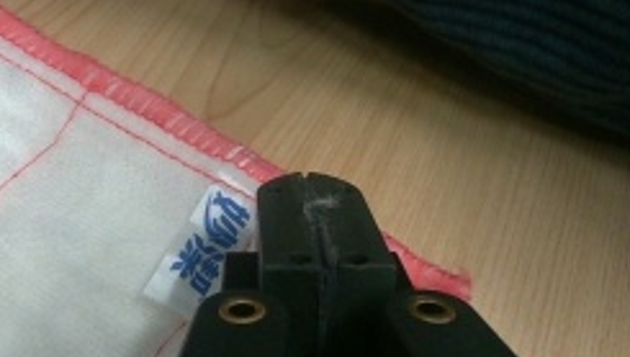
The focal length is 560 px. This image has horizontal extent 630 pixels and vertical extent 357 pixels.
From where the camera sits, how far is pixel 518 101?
0.176 m

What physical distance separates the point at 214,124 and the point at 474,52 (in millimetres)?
74

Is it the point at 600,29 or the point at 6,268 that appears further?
the point at 600,29

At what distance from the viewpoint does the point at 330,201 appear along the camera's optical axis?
3.77 inches

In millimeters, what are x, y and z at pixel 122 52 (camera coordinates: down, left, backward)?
(-34, 52, -146)

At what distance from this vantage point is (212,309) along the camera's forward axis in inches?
2.79

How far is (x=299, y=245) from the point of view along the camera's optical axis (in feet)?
0.271

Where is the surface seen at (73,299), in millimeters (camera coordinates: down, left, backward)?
(25, 50, -109)

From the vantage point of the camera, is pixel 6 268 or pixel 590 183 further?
pixel 590 183

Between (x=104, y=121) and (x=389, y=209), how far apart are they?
7.4cm

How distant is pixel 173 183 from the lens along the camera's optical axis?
0.128 metres

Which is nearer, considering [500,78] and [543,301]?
[543,301]

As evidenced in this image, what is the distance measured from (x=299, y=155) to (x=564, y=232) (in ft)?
0.241

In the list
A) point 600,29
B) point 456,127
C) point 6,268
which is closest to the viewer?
point 6,268

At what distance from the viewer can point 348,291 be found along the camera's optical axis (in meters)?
0.078

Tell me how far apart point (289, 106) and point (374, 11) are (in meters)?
0.050

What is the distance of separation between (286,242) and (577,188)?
0.365ft

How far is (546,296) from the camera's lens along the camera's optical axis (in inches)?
5.62

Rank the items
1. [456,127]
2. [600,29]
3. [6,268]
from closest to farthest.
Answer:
[6,268] → [600,29] → [456,127]

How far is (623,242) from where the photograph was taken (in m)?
0.158

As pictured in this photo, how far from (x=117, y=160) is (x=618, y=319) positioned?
0.423 feet

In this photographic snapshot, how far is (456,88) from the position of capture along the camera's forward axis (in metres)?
0.172

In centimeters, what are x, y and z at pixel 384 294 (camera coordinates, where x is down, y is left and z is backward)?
(1.6, -0.9, -7.8)
